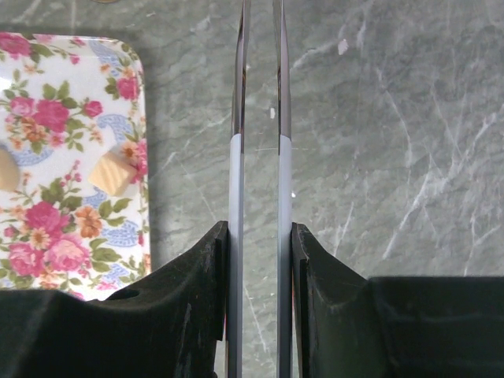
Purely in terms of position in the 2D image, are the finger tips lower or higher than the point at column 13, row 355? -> Higher.
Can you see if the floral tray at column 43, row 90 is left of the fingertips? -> Yes.
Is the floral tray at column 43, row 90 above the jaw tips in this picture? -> Yes.
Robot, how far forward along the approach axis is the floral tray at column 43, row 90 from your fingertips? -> Approximately 5.3 in.
